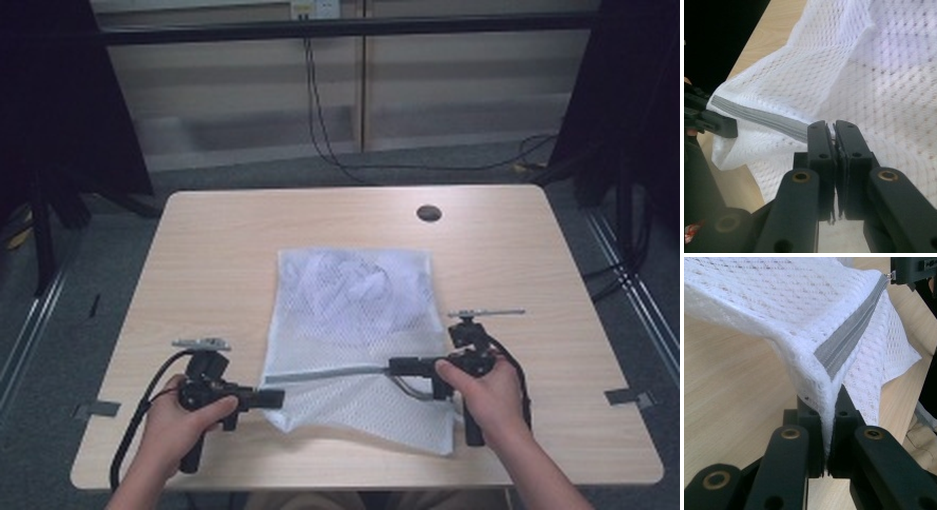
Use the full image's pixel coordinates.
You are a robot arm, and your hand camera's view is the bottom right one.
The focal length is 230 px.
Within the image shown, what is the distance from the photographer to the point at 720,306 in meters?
0.106

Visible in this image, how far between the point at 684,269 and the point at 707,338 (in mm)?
43

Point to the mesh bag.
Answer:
(784, 299)

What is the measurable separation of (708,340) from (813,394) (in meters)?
0.096

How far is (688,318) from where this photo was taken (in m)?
0.144

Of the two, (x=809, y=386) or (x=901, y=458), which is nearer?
(x=901, y=458)

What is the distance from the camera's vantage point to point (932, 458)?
1.170ft

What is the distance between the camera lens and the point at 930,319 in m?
0.518

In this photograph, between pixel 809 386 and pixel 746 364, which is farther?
pixel 746 364

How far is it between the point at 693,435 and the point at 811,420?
7.6cm

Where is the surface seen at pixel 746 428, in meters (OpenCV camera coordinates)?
(-0.040, 0.028, 0.142)

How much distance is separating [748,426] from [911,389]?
0.818ft

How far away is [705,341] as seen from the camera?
14.5 centimetres

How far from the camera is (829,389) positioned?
0.291ft

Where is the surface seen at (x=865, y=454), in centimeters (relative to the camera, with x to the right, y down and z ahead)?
(1.5, 1.9, 6.3)

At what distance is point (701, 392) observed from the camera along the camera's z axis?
0.131 meters

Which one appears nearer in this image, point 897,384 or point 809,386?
point 809,386

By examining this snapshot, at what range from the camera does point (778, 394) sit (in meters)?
0.167
